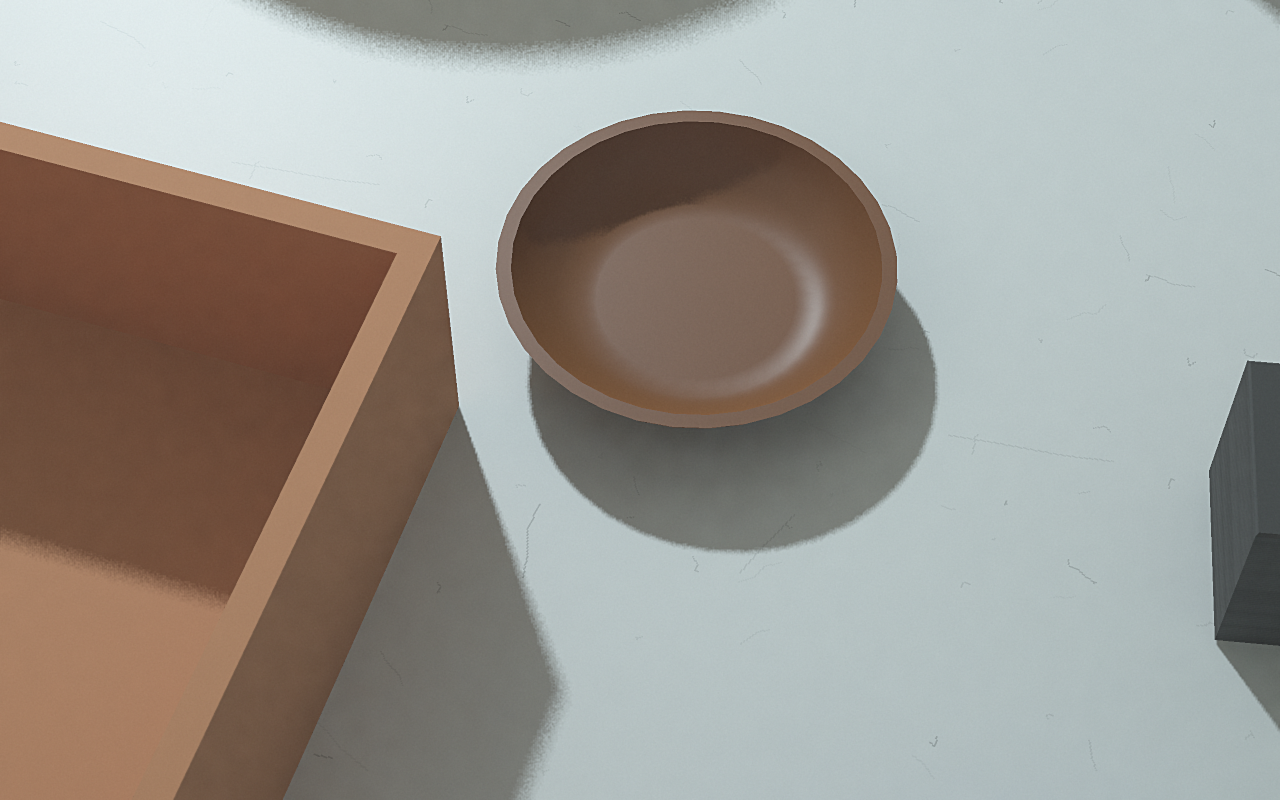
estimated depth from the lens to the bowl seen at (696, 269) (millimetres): 500
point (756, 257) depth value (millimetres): 502
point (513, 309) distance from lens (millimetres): 479
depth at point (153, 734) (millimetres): 441
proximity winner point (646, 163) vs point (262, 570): point (262, 570)
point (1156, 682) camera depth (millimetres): 450
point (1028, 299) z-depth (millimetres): 500
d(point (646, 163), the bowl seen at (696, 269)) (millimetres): 26
